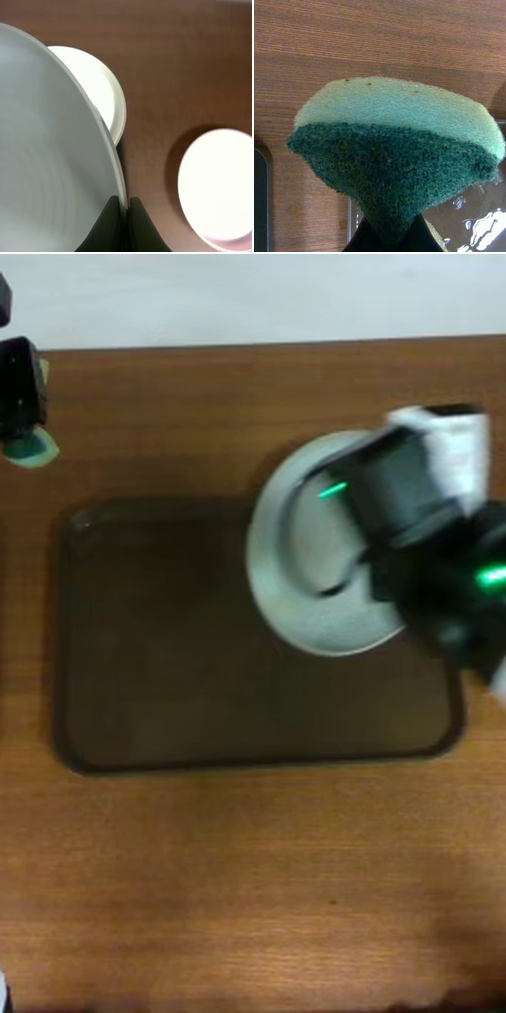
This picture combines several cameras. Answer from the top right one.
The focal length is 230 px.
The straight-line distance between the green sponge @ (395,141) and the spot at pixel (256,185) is 28.3 centimetres.
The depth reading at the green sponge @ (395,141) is 6.3 centimetres.
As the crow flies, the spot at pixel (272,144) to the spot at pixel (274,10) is 16.3 centimetres.
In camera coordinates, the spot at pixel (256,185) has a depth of 28.8 centimetres.
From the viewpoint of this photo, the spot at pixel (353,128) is 6.3 centimetres away.
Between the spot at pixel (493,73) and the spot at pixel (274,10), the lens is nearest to the spot at pixel (274,10).
